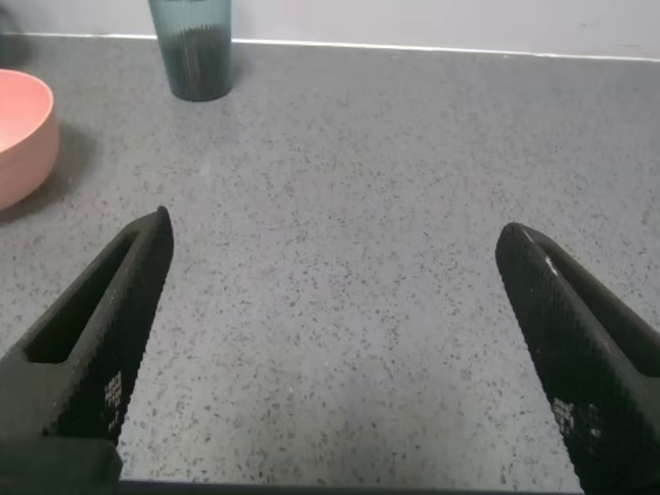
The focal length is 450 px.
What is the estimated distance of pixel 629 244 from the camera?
38.0 cm

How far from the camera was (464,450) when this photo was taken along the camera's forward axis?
0.821 ft

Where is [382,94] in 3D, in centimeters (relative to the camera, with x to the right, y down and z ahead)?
(6.1, -18.0, 53.2)

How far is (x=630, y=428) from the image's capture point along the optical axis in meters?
0.075

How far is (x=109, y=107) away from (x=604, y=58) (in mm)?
653

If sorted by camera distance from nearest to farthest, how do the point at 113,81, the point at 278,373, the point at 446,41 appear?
1. the point at 278,373
2. the point at 113,81
3. the point at 446,41

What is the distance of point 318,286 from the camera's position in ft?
1.060

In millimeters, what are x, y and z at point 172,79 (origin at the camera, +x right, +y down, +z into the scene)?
(-172, -184, 477)

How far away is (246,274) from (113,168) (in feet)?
0.601

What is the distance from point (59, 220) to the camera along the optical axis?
348mm

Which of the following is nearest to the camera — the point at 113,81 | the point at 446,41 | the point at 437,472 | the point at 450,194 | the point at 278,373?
the point at 437,472

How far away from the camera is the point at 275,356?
0.920 ft

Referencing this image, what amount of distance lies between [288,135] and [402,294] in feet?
0.726

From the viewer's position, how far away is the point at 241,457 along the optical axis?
236 mm

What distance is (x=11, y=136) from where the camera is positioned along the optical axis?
38.5cm

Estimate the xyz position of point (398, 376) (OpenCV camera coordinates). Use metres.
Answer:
(0.042, 0.080, 0.279)

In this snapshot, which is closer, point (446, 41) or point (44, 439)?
point (44, 439)

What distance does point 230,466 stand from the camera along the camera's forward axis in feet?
0.762

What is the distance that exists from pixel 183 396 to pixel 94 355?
0.660 feet

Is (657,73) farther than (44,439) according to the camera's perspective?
Yes

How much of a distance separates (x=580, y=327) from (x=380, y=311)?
0.226 m

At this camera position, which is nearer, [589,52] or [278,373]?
[278,373]

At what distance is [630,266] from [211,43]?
430 millimetres
